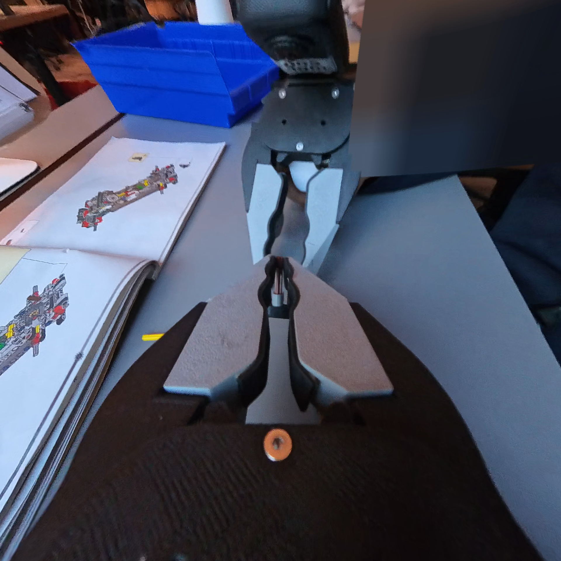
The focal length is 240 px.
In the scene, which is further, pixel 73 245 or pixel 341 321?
pixel 73 245

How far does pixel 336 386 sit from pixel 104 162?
0.455 meters

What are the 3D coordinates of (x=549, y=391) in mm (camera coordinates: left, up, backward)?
(-183, -76, -160)

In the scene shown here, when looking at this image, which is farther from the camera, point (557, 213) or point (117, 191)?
point (117, 191)

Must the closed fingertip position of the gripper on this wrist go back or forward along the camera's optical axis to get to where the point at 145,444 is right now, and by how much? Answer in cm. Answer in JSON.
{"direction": "back", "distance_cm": 9.9}

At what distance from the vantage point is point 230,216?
0.918 feet

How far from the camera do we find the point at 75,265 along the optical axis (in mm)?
213

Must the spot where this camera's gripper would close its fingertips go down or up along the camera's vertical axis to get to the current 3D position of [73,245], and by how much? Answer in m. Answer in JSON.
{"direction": "up", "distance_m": 0.022}

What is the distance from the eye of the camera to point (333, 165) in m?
0.179

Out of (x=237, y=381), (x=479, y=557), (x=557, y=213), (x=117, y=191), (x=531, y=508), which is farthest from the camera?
(x=117, y=191)

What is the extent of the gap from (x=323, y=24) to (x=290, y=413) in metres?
0.207

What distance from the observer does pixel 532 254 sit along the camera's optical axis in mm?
238

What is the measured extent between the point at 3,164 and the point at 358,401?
1.895 ft

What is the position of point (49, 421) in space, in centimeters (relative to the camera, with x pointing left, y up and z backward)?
(14.0, -8.5, -14.2)

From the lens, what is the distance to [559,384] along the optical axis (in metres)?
0.163

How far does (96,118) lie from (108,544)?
659 millimetres

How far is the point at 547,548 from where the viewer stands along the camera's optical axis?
11.9cm

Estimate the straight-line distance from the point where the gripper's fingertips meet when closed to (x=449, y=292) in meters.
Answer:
0.162

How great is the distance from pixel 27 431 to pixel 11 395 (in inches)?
1.25

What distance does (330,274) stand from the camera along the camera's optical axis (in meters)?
0.225

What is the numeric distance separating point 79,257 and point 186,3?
1.060 m

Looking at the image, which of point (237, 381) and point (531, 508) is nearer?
point (237, 381)

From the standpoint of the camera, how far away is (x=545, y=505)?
12.8 cm

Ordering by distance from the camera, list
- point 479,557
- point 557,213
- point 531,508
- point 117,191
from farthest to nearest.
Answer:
point 117,191
point 557,213
point 531,508
point 479,557

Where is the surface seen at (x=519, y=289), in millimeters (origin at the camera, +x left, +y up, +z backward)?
(-246, -10, -242)

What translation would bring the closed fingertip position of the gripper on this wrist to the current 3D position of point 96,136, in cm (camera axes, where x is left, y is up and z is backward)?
(33.1, 24.3, -27.1)

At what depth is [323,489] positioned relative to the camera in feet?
0.144
